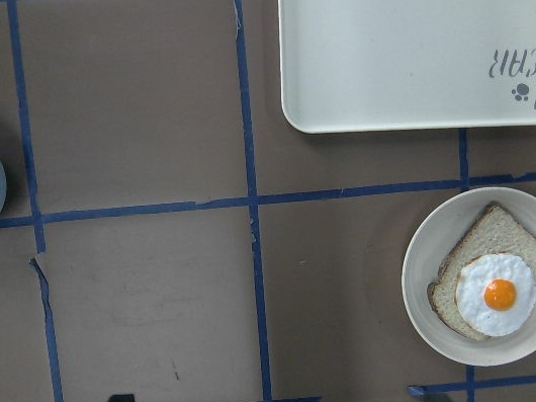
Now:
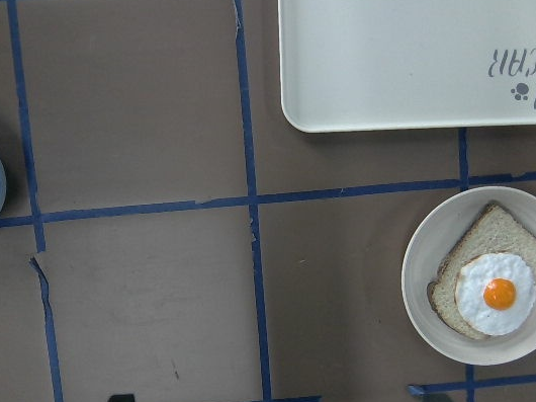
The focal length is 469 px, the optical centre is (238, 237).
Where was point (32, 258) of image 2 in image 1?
[33, 259]
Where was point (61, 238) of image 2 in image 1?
[61, 239]
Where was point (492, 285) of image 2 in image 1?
[492, 285]
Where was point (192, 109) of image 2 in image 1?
[192, 110]
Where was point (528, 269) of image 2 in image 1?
[528, 270]
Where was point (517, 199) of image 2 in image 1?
[517, 200]
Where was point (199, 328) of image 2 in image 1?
[199, 329]
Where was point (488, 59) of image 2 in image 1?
[489, 59]
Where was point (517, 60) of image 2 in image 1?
[517, 60]
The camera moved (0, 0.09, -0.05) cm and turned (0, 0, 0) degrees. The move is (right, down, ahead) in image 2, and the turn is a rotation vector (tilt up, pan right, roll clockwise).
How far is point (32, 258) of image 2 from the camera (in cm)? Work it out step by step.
Same point in image 1: (33, 259)
Lens distortion: small
Corrected for the turn = (33, 259) rotated by (0, 0, 0) degrees = (33, 259)
Parallax in x = 33 - 32 = 1 px, too small to triangulate
Depth by eye ≈ 52.0 cm
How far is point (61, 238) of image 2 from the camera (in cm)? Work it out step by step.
Same point in image 1: (61, 239)
Lens distortion: small
Corrected for the turn = (61, 239) rotated by (0, 0, 0) degrees = (61, 239)
Parallax in y = 239 - 238 = 1 px, too small to triangulate
Depth by eye ≈ 51.9 cm
